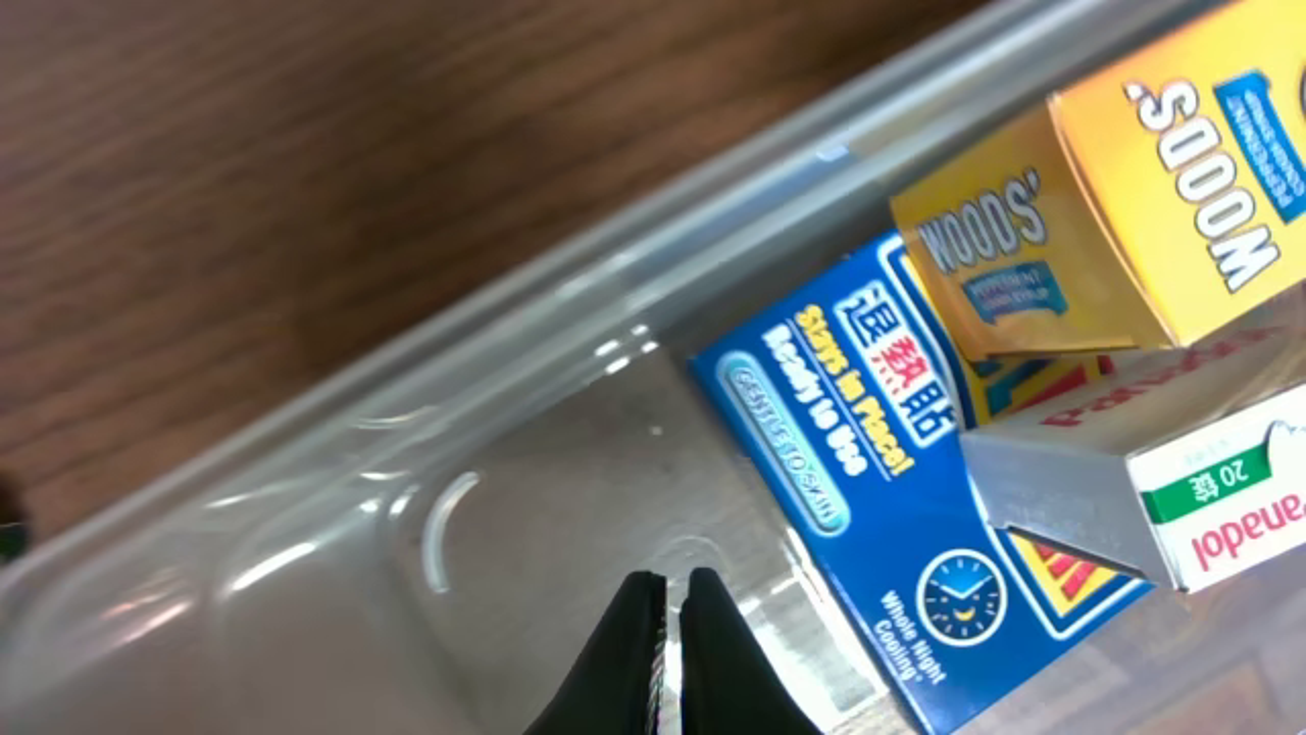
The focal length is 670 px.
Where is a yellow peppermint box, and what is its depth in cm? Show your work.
Pixel: (1104, 231)
Opposite edges: (1082, 80), (1212, 330)
Apparent span = sqrt((1212 - 1082)**2 + (330 - 80)**2) = 282 px
Actual span ~ 4.1 cm
Depth = focal length * actual span / apparent span = 670 * 4.1 / 282 = 9.7 cm
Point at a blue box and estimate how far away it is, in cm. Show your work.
Pixel: (845, 390)
Opposite edges: (836, 268), (1074, 644)
Apparent span = sqrt((1074 - 836)**2 + (644 - 268)**2) = 445 px
Actual span ~ 10.0 cm
Depth = focal length * actual span / apparent span = 670 * 10.0 / 445 = 15.1 cm
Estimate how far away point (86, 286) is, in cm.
16.4
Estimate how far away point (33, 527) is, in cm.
16.2
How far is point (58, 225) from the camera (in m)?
0.164
